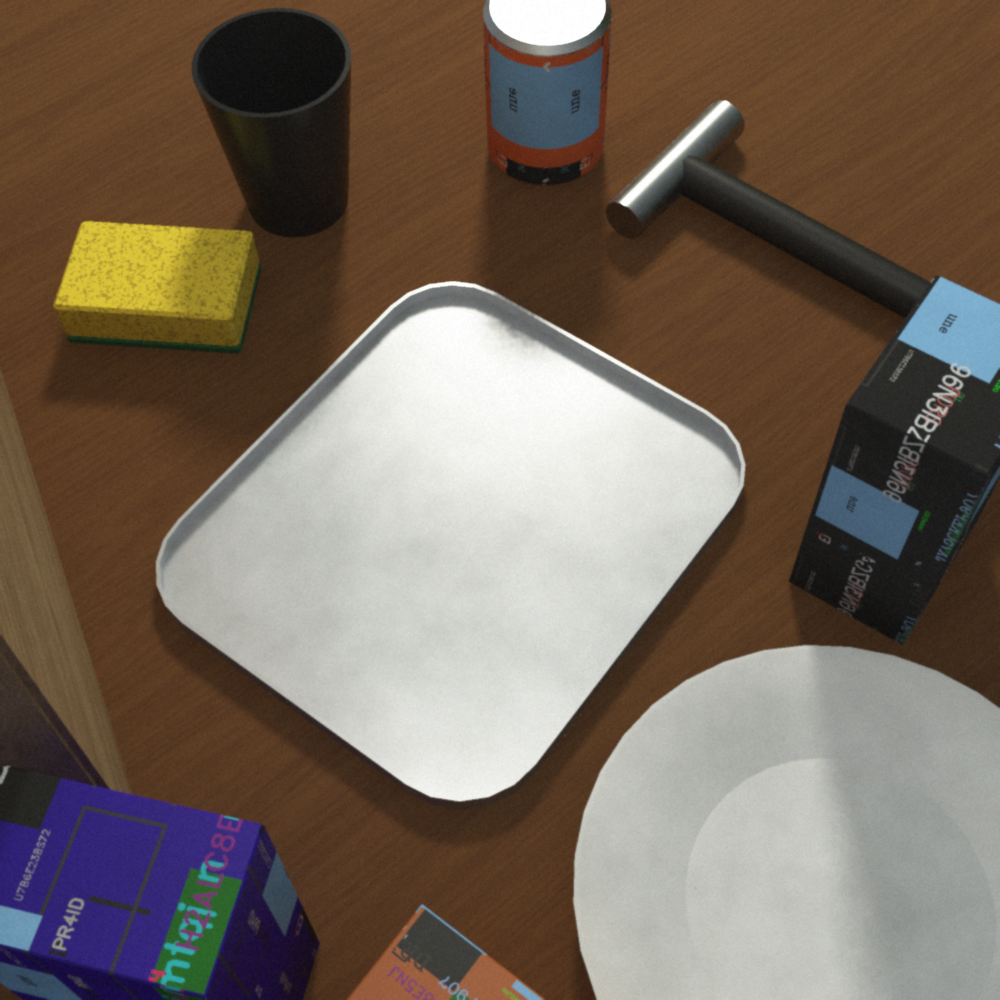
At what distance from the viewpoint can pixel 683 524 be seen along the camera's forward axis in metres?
0.751

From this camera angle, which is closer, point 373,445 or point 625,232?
point 373,445

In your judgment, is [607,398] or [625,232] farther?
[625,232]

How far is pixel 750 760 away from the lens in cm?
67.7

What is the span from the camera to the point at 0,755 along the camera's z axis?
1.771 ft

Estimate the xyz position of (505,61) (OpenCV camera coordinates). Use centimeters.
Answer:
(0.3, -25.1, 81.0)

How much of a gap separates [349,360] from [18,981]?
0.390 metres

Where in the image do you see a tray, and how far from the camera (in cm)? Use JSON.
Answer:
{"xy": [452, 540], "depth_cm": 74.9}

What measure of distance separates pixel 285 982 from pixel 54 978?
107 millimetres

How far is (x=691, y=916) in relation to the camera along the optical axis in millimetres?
641

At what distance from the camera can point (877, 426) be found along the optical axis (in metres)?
0.600

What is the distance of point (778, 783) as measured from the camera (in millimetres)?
673

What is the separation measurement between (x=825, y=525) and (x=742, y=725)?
0.104m

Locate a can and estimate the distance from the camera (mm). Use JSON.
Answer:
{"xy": [546, 86], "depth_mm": 814}

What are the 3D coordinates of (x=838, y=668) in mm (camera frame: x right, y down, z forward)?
(164, 82, 688)

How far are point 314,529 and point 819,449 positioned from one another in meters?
0.279

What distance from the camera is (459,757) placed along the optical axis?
684 millimetres

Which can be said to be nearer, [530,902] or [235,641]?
[530,902]

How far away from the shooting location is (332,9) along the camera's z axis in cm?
97.9
